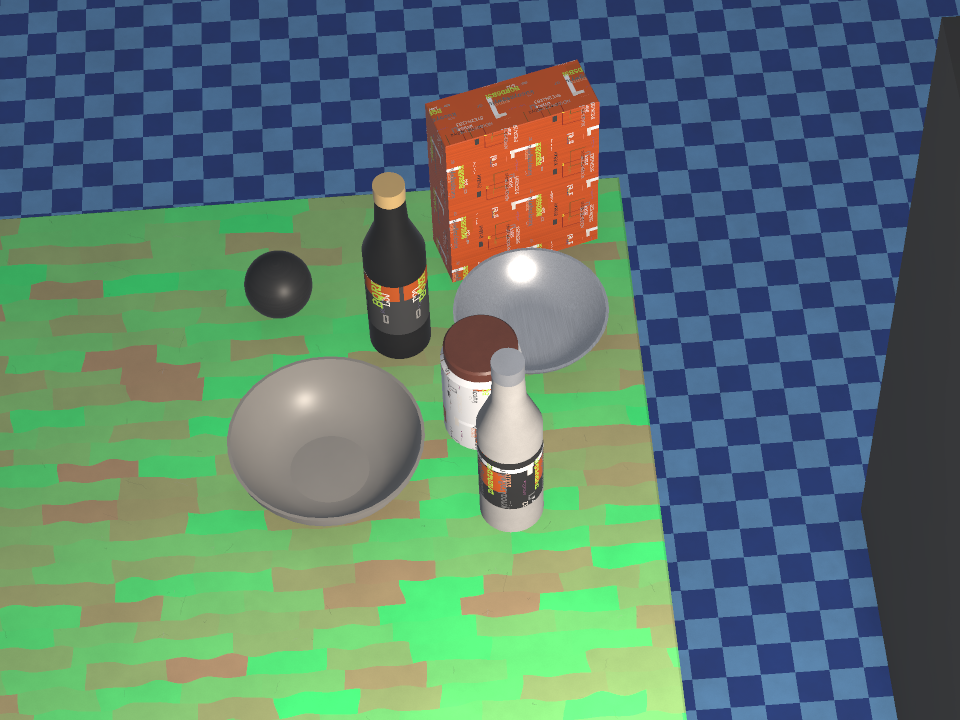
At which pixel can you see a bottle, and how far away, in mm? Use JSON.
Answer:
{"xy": [510, 448], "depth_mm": 2451}

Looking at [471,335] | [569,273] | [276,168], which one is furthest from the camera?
[276,168]

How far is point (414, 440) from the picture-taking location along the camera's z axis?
2.580 m

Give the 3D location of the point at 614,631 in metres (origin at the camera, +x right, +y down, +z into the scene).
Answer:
(0.122, 0.246, 2.500)

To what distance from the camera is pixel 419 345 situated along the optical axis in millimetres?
2676

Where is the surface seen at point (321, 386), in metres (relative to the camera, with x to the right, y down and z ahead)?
(-0.151, 0.025, 2.628)

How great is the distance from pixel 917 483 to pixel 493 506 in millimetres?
631

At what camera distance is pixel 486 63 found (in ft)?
12.527

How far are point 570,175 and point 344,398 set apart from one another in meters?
0.307

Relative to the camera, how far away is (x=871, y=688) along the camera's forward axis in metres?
3.237

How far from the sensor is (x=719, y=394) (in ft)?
11.436

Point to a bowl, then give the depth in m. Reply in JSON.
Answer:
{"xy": [538, 304], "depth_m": 2.712}

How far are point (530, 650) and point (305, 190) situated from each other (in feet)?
4.360

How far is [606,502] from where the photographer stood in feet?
8.467

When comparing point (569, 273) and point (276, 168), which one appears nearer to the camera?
point (569, 273)

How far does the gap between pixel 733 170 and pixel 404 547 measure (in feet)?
4.212

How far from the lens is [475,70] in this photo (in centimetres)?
381.1

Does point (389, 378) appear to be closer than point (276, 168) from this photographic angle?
Yes

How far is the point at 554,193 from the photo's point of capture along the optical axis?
2.678 metres
